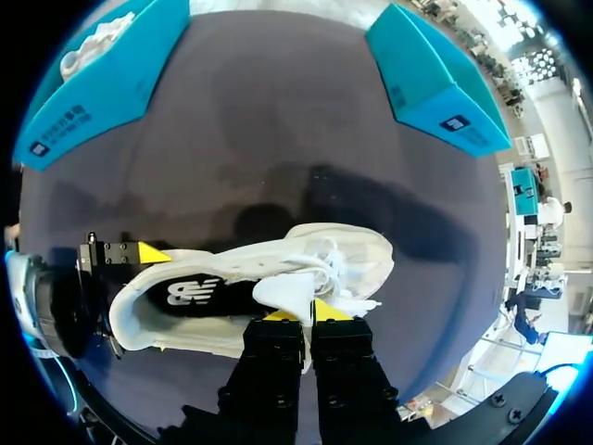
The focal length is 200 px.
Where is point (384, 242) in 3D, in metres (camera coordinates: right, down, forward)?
(0.084, 0.016, 0.207)

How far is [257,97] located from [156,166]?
0.161 m

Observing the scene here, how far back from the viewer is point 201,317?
16.5 centimetres

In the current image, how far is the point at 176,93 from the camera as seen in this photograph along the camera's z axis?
0.589ft

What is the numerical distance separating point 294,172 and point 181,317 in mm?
211

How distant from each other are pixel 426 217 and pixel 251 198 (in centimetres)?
28.6

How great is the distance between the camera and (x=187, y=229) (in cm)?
19.1

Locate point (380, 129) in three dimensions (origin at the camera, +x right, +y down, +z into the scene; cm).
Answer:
(11.6, -16.1, 27.5)

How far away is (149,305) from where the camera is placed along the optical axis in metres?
0.138

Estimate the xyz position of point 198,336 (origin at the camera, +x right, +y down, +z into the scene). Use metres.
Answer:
(-0.099, 0.097, 0.134)

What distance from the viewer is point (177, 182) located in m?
0.187

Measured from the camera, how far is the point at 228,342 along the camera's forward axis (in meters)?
0.131

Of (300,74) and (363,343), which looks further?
(300,74)

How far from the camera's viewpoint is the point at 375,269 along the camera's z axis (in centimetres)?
19.6

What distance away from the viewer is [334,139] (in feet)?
0.817

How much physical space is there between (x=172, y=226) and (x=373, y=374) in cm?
23.1

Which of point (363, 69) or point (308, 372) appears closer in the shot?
point (308, 372)

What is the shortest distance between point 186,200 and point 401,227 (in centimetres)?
29.9

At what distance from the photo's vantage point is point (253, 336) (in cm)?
7.6

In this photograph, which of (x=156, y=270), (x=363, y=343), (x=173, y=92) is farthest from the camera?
(x=173, y=92)

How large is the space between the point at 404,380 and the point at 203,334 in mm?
410

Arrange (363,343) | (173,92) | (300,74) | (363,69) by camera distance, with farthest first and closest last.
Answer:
(363,69) → (300,74) → (173,92) → (363,343)

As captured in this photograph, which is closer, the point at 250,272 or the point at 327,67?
the point at 250,272
